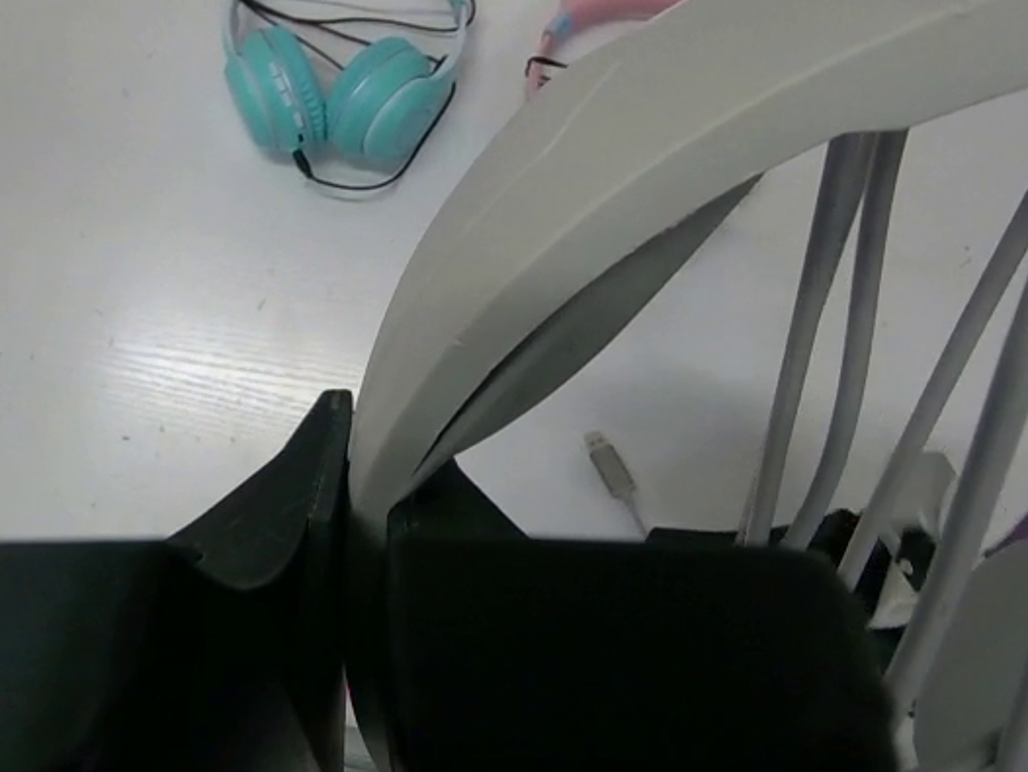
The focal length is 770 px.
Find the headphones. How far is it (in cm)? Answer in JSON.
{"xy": [391, 94], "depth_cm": 50.6}
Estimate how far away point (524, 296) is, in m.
0.07
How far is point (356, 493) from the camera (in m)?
0.10
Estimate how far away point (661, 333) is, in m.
0.56
